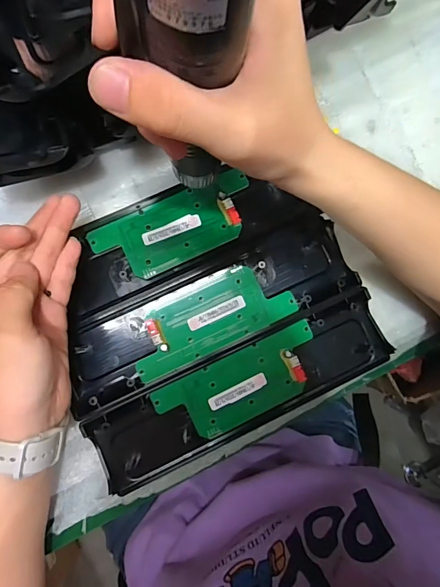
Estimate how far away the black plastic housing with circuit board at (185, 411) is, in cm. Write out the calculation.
Endpoints: (97, 448), (380, 330)
Physical size ≈ 24.4 cm
Size in pixels = √((380 - 97)² + (448 - 330)²) = 307 px
Focal length ≈ 380 px
Distance = focal length × physical size / size in pixels = 380 × 24.4 / 307 = 30.2 cm
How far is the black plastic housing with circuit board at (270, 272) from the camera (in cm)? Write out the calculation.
Endpoints: (69, 340), (335, 233)
Physical size ≈ 22.9 cm
Size in pixels = √((335 - 69)² + (340 - 233)²) = 287 px
Distance = focal length × physical size / size in pixels = 380 × 22.9 / 287 = 30.3 cm
